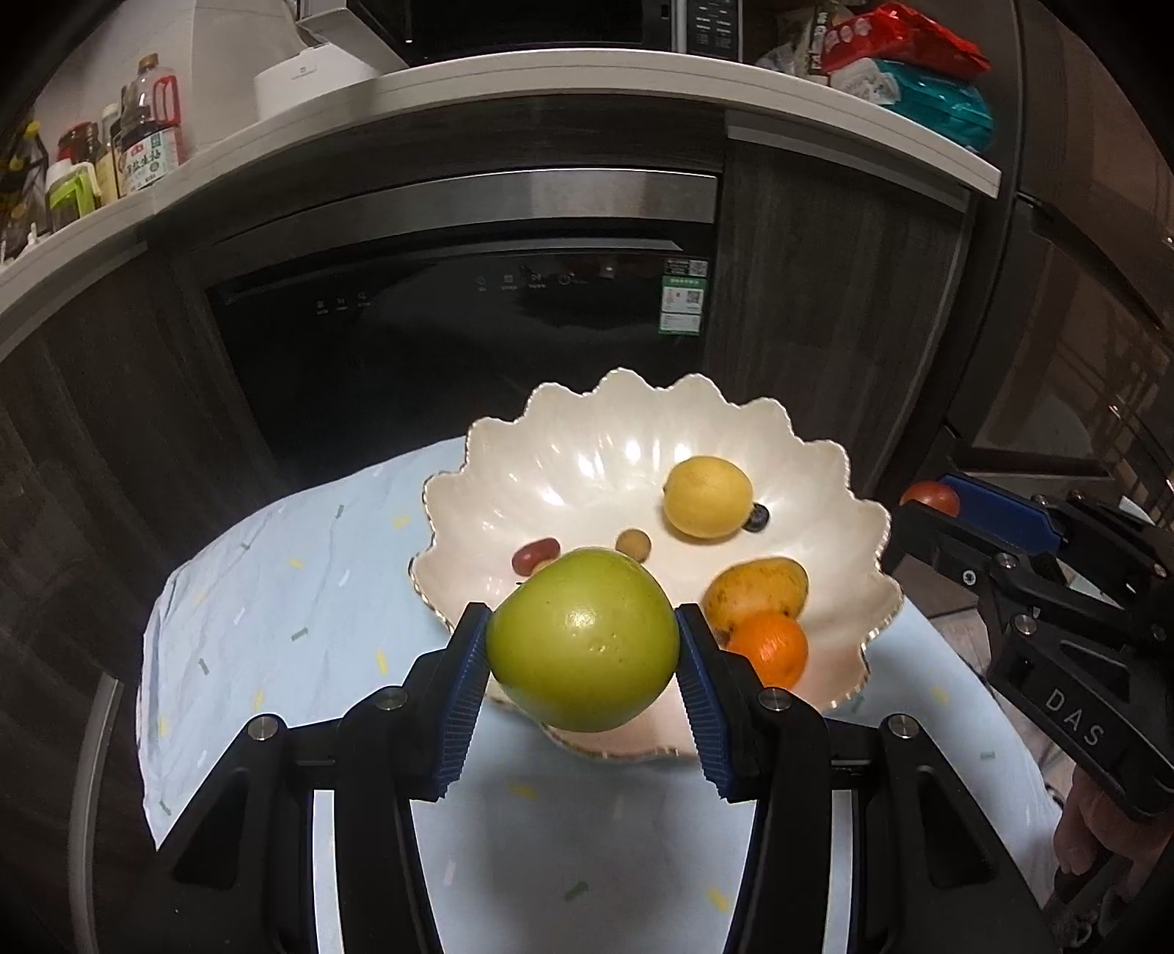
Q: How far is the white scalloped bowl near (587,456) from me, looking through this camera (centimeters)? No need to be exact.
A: 34 cm
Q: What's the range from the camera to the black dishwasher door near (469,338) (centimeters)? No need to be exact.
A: 46 cm
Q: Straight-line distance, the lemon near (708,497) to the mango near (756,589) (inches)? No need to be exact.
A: 3 in
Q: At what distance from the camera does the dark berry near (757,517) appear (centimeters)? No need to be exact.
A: 31 cm
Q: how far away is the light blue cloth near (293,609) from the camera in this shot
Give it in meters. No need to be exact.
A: 0.27 m
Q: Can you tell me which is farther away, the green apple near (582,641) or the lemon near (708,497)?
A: the lemon
